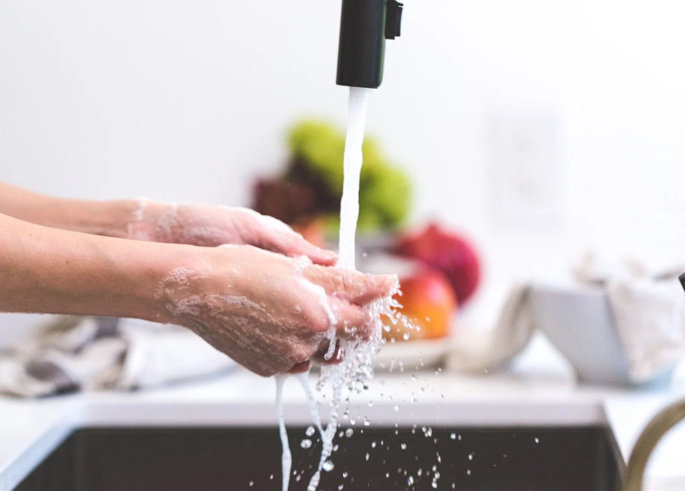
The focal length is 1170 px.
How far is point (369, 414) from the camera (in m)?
0.953
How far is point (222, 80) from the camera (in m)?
1.271
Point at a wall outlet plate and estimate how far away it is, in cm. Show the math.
Pixel: (524, 166)
Edge pixels: (520, 109), (530, 222)
Apparent span = sqrt((530 - 520)^2 + (222 - 109)^2) = 113 px
Physical span ≈ 12.4 cm
Depth = focal length * physical span / apparent span = 1170 * 12.4 / 113 = 128.4 cm
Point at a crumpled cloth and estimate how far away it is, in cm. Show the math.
Pixel: (496, 337)
Edge pixels: (460, 371), (529, 291)
Apparent span = sqrt((529 - 460)^2 + (371 - 291)^2) = 106 px
Physical span ≈ 9.4 cm
Depth = focal length * physical span / apparent span = 1170 * 9.4 / 106 = 103.8 cm
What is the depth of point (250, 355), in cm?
80.3
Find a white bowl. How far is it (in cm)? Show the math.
Pixel: (586, 335)
Edge pixels: (537, 286), (660, 387)
Apparent span = sqrt((660 - 537)^2 + (387 - 286)^2) = 159 px
Physical span ≈ 13.6 cm
Depth = focal length * physical span / apparent span = 1170 * 13.6 / 159 = 100.1 cm
